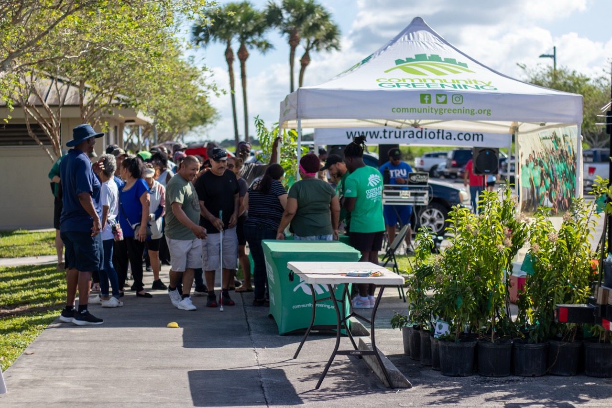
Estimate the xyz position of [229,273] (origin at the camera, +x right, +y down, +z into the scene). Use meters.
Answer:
(-1.01, 0.92, 9.49)

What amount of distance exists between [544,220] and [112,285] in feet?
16.8

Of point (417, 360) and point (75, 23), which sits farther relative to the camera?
point (75, 23)

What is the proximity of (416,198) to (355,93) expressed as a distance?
12.2ft

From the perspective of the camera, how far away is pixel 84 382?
223 inches

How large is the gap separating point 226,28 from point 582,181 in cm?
3703

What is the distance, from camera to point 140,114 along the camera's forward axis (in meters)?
23.1

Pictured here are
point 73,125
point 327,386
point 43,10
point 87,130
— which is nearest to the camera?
point 327,386

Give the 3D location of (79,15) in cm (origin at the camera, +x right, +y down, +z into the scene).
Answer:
(-377, -314, 1199)

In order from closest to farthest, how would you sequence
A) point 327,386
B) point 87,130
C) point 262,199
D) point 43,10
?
1. point 327,386
2. point 87,130
3. point 262,199
4. point 43,10

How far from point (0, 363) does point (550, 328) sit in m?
4.65

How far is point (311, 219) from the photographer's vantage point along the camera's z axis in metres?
8.39

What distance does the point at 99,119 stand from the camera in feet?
64.0

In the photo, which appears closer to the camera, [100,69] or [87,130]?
[87,130]

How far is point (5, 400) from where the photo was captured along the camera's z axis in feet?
17.0

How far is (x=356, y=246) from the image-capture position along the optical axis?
8.80 m

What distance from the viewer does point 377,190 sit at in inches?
344

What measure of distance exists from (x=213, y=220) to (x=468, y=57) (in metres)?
4.63

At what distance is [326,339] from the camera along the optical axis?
7.23 metres

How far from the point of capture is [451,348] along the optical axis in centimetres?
585

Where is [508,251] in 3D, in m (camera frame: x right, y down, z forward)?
(1.67, 0.39, 5.95)

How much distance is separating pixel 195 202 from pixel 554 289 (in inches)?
170

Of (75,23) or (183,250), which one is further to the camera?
(75,23)
